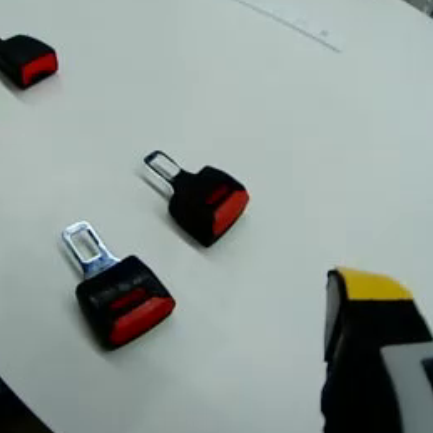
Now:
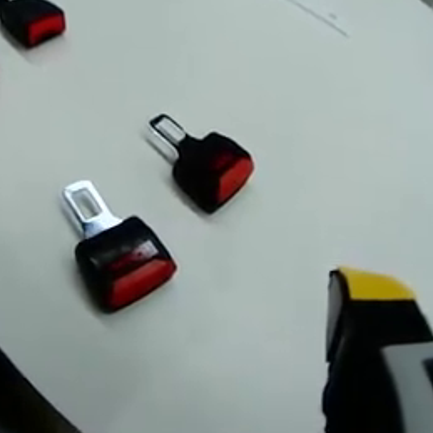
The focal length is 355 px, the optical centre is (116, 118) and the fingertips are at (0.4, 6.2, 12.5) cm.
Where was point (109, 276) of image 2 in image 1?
[110, 315]
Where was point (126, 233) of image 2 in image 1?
[124, 272]
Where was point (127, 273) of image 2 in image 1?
[128, 311]
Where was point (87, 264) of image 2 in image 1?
[89, 305]
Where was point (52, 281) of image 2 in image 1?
[57, 320]
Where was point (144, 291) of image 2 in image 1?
[144, 328]
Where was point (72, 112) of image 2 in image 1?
[70, 149]
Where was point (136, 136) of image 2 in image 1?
[131, 173]
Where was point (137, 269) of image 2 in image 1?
[137, 308]
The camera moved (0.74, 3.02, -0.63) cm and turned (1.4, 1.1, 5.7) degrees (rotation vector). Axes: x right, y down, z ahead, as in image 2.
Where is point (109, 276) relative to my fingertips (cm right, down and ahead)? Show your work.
Same point in image 1: (110, 315)
Lens distortion: too large to triangulate
Depth ≈ 18.7 cm
Right of the camera ≈ -0.4 cm
Down from the camera ≈ 8.9 cm
From the fingertips = (right, down, depth) - fingertips = (-0.4, 8.9, 18.7) - (0.4, 6.2, 12.5) = (-0.8, 2.7, 6.2) cm
Between the fingers? no
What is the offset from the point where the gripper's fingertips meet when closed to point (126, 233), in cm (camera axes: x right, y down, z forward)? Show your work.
Same point in image 1: (124, 272)
Lens distortion: too large to triangulate
Depth ≈ 20.7 cm
Right of the camera ≈ 0.6 cm
Down from the camera ≈ 6.9 cm
From the fingertips = (right, down, depth) - fingertips = (0.6, 6.9, 20.7) - (0.4, 6.2, 12.5) = (0.2, 0.7, 8.2) cm
Between the fingers? no
